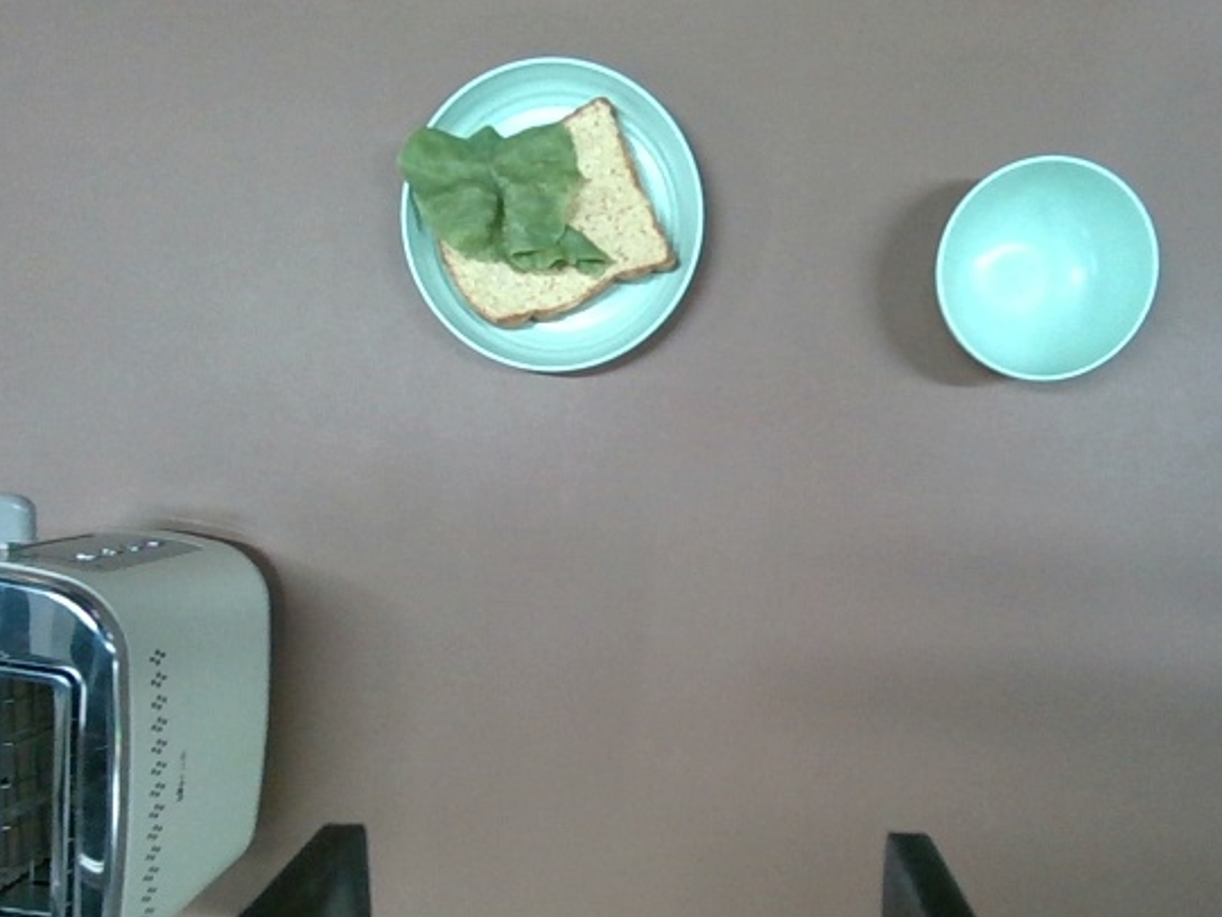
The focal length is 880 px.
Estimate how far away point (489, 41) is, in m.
0.581
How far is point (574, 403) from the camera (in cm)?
61.0
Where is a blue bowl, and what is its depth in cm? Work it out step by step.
Pixel: (1049, 245)
Edge pixels: (1046, 156), (1046, 378)
Size in pixels = 378 - 156 = 222 px
Physical size ≈ 13.5 cm
Depth = focal length · physical size / size in pixels = 880 · 13.5 / 222 = 53.5 cm
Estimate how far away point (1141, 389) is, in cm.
59.4
